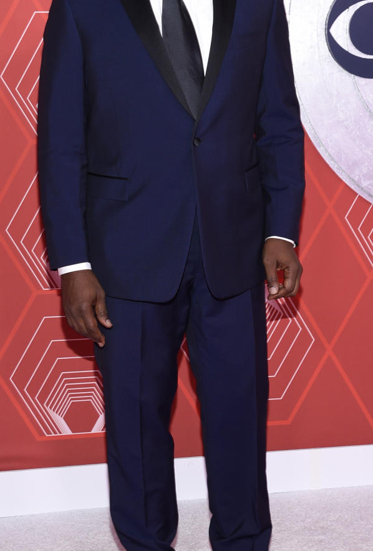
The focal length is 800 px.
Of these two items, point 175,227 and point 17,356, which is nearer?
point 175,227

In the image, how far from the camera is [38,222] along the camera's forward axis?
2.32 m

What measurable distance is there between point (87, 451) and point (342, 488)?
2.71ft

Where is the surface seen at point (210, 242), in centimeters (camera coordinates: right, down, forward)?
(5, -7, 175)

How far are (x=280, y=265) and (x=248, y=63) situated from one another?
18.5 inches

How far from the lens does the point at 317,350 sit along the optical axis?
2.53 m

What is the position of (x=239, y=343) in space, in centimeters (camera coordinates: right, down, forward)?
(12, 16, 184)

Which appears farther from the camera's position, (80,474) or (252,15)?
(80,474)

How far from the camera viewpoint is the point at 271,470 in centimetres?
257

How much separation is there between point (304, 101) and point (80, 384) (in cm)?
109

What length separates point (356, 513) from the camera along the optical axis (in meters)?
2.41

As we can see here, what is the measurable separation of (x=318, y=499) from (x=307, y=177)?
1.00m

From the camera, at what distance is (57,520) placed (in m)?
2.43

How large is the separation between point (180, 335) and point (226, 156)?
0.43m

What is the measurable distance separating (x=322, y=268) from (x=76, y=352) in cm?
80

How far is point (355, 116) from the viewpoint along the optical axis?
2.38m

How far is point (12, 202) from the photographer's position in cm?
230

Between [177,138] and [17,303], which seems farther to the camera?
[17,303]

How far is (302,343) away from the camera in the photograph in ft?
8.29

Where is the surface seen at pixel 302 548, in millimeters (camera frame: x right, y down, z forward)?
(314, 741, 2203)

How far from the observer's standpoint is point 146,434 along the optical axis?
5.99 feet
